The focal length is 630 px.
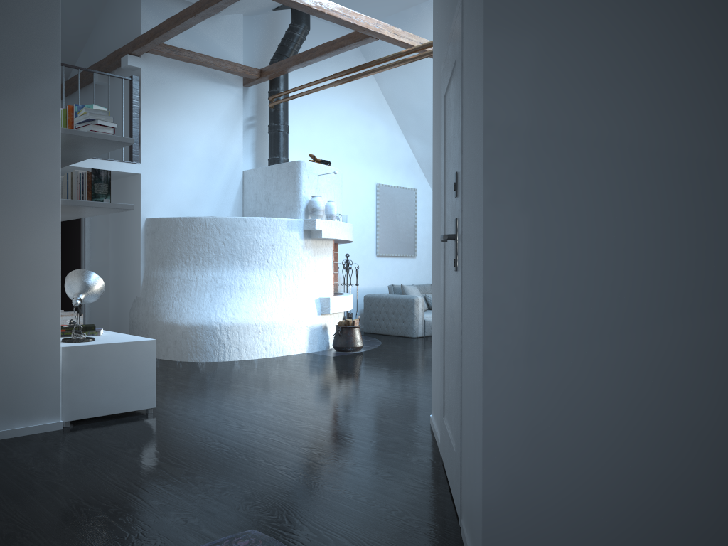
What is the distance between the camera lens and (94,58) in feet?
27.7

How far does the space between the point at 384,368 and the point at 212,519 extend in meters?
3.91

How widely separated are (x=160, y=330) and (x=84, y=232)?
6.28 ft

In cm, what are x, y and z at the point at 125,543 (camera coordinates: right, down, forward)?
(-86, 98, 227)

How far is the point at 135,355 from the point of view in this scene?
167 inches

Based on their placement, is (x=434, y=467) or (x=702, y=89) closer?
(x=702, y=89)

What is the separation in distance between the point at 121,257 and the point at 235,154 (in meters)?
1.96

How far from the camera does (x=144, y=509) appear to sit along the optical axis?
102 inches

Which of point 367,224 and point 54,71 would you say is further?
point 367,224

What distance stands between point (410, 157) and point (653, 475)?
9796 millimetres

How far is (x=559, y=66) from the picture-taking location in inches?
66.4

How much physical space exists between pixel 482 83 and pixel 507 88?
0.35ft

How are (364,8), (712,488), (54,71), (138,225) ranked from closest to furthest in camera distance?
(712,488), (54,71), (138,225), (364,8)

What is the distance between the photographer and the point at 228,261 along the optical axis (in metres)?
7.18

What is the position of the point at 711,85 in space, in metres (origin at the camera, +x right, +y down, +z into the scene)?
(0.78, -0.42, 1.42)

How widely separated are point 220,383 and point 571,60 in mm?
4472

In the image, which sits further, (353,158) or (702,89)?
(353,158)

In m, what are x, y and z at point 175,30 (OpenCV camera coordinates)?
(-1.97, -2.54, 6.59)

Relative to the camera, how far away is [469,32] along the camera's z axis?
7.23 ft

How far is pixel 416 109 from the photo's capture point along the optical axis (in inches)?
406

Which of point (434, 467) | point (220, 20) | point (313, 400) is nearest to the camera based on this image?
point (434, 467)

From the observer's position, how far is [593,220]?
1620mm

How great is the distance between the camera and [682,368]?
146 cm
